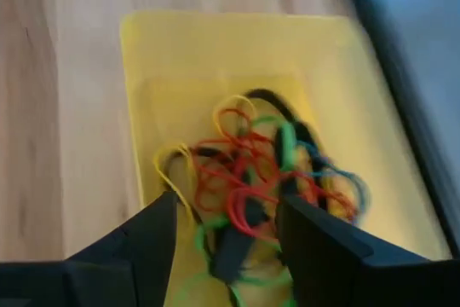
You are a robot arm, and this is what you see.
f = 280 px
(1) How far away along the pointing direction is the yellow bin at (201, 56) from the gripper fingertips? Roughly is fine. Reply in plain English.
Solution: Estimated 13cm.
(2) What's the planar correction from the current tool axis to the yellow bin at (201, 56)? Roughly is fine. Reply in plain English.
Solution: It's 1cm to the left and 5cm up.
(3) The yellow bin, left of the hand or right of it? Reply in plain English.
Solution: Left.
